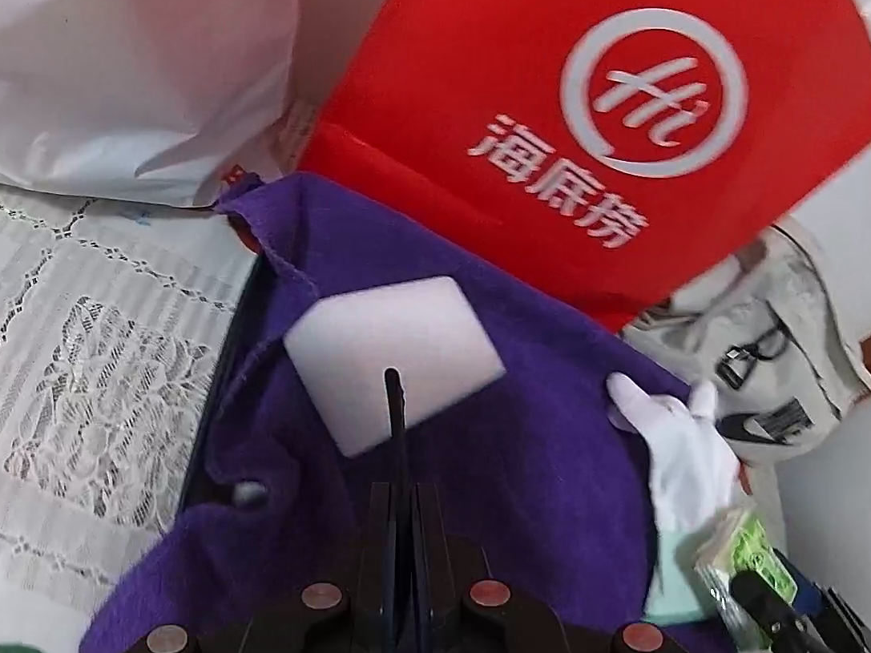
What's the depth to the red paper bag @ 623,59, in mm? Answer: 155 mm
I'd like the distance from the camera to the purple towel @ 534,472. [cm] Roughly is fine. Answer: 25 cm
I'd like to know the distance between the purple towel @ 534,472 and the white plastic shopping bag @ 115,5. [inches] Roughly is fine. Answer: 10 in
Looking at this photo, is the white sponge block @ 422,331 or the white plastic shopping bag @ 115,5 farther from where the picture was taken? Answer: the white sponge block
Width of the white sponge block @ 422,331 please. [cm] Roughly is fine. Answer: 6 cm
